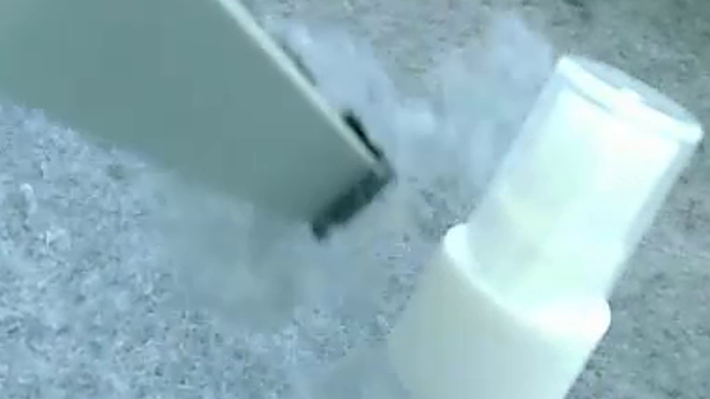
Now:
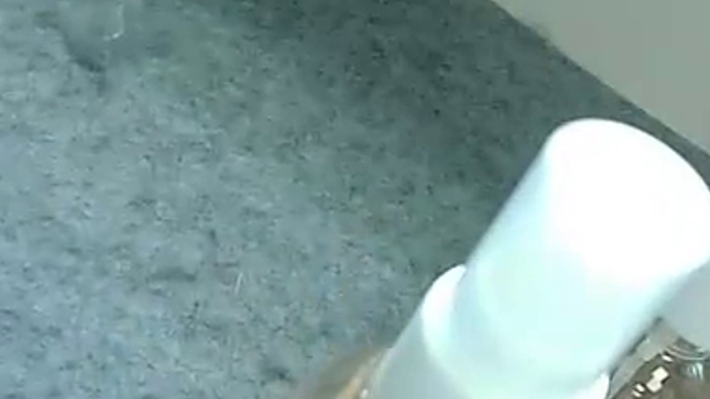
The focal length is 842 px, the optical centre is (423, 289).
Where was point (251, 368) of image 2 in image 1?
out of view
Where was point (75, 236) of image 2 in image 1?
hidden
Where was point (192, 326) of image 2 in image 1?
[689, 219]
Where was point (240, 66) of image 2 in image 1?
[703, 3]
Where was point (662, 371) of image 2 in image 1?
out of view
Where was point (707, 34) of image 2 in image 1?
out of view
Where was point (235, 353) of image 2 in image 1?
out of view
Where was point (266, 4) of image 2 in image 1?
out of view
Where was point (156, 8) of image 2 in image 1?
out of view
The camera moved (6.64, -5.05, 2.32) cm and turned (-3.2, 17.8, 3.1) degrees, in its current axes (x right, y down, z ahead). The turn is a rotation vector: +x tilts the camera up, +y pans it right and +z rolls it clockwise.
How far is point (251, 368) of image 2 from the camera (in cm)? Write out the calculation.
Match in image 1: out of view, so can't triangulate
Estimated depth ≈ 25.2 cm
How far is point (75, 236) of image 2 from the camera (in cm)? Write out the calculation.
Match in image 1: hidden, so can't triangulate
Estimated depth ≈ 25.6 cm
